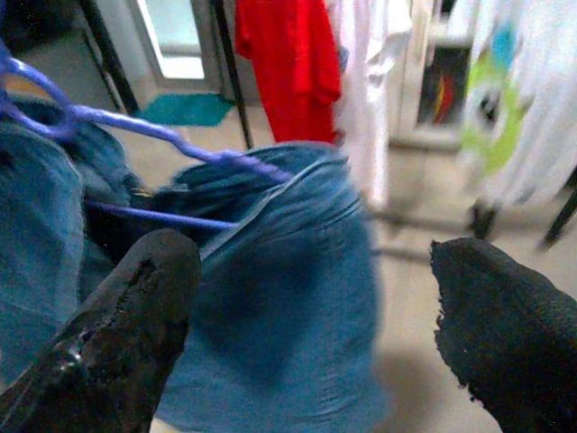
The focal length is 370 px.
<question>Need to know the nearer one: the spot at (141, 257) or the spot at (386, 84).</question>
<answer>spot at (141, 257)</answer>
<question>What's the camera's distance to the spot at (447, 304) in cm? Digits only.</question>
<answer>9.3</answer>
<question>What distance is the spot at (552, 106) from the camera at in cm? Digits only.</question>
<answer>66.3</answer>
<question>Report the point-to-point distance between the spot at (196, 256) and the spot at (552, 106). (Unit: cm) Digits only.</question>
<answer>78.9</answer>
